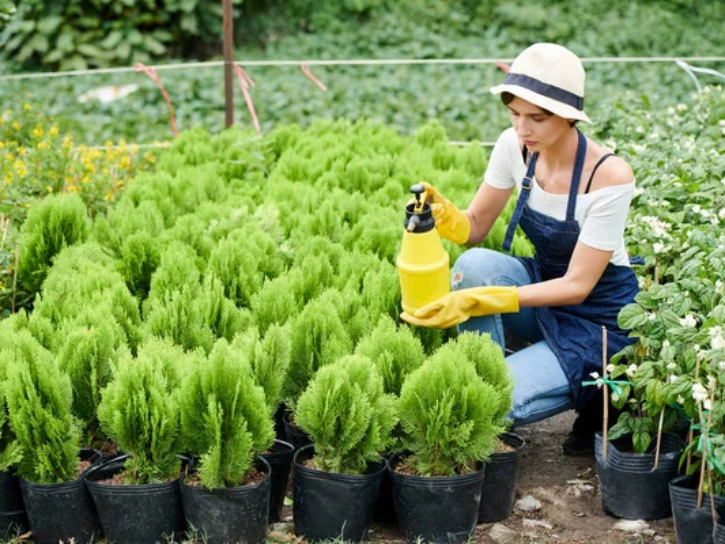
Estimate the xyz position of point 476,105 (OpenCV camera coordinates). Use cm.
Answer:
(132, -192, 1205)

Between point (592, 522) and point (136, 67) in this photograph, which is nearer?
point (592, 522)

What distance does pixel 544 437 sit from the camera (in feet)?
14.7

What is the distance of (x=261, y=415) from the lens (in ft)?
10.7

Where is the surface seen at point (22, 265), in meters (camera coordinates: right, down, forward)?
(-1.58, -0.03, 4.83)

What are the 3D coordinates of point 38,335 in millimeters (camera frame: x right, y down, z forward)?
(-1213, 237, 3896)

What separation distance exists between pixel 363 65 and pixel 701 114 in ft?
23.5

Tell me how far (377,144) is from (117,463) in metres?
4.03

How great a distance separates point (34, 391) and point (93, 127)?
27.4ft

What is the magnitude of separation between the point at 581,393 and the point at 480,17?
1157cm

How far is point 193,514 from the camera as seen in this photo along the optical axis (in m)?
3.31

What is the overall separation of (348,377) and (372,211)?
211cm

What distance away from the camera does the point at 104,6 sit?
44.6ft

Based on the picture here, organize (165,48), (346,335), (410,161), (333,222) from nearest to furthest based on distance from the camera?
(346,335), (333,222), (410,161), (165,48)

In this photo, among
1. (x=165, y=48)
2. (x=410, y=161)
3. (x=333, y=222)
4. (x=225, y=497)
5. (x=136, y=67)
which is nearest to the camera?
(x=225, y=497)

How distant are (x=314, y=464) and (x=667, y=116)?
4365mm

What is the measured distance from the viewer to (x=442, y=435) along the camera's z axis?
335cm

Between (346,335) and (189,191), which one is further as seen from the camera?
(189,191)

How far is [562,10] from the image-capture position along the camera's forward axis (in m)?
14.7

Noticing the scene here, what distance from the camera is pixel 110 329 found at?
3740 millimetres

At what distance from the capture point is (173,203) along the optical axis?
566 centimetres

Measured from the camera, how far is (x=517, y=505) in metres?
3.85
